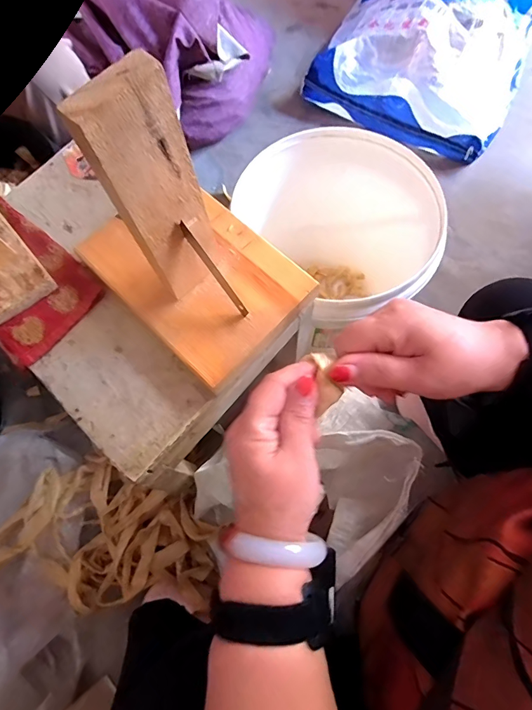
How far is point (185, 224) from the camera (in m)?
0.246
